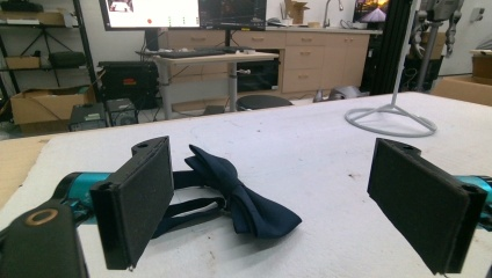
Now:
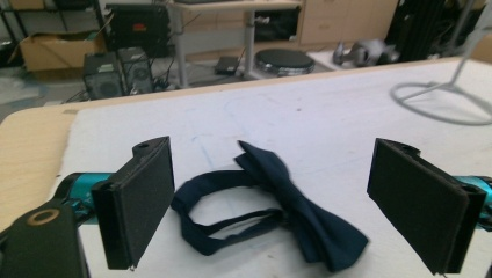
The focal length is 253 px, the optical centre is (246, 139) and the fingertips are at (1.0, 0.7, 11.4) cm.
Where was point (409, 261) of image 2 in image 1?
[337, 236]
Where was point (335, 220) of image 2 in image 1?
[269, 203]
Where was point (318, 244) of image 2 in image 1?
[248, 218]
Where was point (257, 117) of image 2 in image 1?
[218, 137]
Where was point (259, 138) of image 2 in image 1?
[217, 152]
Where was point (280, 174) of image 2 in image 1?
[224, 168]
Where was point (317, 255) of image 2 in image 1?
[246, 227]
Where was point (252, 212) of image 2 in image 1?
[195, 199]
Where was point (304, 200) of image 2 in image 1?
[242, 188]
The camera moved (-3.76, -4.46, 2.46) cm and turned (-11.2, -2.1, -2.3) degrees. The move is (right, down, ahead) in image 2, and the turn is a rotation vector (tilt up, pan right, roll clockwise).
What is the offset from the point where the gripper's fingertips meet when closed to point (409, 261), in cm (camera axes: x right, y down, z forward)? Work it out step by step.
Match in image 1: (337, 236)
Lens distortion: small
Corrected for the turn = (337, 236) rotated by (11.2, 2.1, 2.3) degrees = (339, 187)
Parallax in y = 187 - 261 = -74 px
Pixels from centre = 187 - 139 = 48 px
Depth = (focal length · move down - pixels from centre · move ahead) / parallax = (253 · (-4.46) - 48 · 2.46) / (-74) = (-1128.38 - 118.08) / (-74) = -1246.46 / (-74) = 16.8 cm
Right of the camera ≈ 10.9 cm
Down from the camera ≈ 8.3 cm
Offset = (right, down, depth) - fingertips = (10.9, 8.3, 16.8) - (1.0, 0.7, 11.4) = (9.9, 7.6, 5.4) cm
Between the fingers? no
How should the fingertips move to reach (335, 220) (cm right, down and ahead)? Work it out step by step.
Match in image 1: (269, 203)
Lens distortion: small
Corrected for the turn = (269, 203) rotated by (11.2, 2.1, 2.3) degrees = (276, 153)
Parallax in y = 153 - 220 = -67 px
Pixels from centre = 153 - 139 = 14 px
Depth = (focal length · move down - pixels from centre · move ahead) / parallax = (253 · (-4.46) - 14 · 2.46) / (-67) = (-1128.38 - 34.44) / (-67) = -1162.82 / (-67) = 17.4 cm
Right of the camera = (x - centre x) · depth / focal length = (335 - 246) · 17.4 / 253 = 6.1 cm
Down from the camera = (y - centre y) · depth / focal length = (220 - 139) · 17.4 / 253 = 5.6 cm
Offset = (right, down, depth) - fingertips = (6.1, 5.6, 17.4) - (1.0, 0.7, 11.4) = (5.1, 4.9, 6.0) cm
Between the fingers? no
